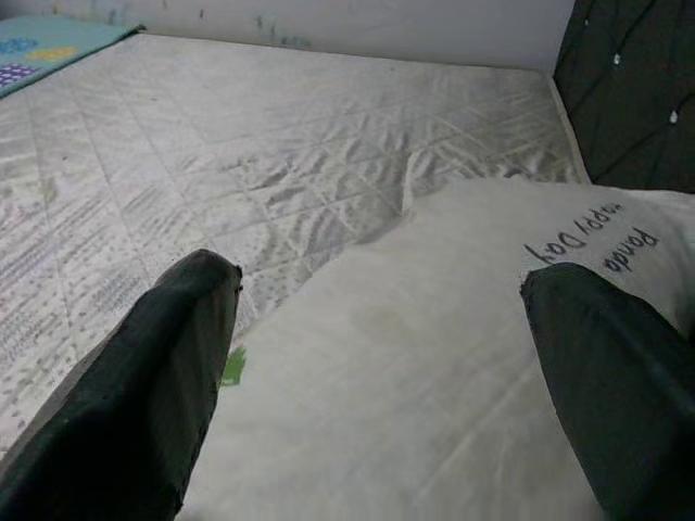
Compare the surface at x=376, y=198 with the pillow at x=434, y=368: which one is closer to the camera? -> The pillow at x=434, y=368 is the nearer one.
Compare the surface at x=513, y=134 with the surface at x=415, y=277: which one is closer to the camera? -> The surface at x=415, y=277 is the nearer one.
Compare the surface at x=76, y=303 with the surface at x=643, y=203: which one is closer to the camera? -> The surface at x=643, y=203 is the nearer one.
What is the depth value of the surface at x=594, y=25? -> 86.8 cm, roughly.
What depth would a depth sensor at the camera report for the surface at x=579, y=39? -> Depth: 94.5 cm.
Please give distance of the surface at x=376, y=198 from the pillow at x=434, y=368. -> That's roughly 46.8 cm.
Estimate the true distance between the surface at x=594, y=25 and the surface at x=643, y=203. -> Close to 60.6 cm.
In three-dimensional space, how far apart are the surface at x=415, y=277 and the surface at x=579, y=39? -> Looks like 87.7 cm.
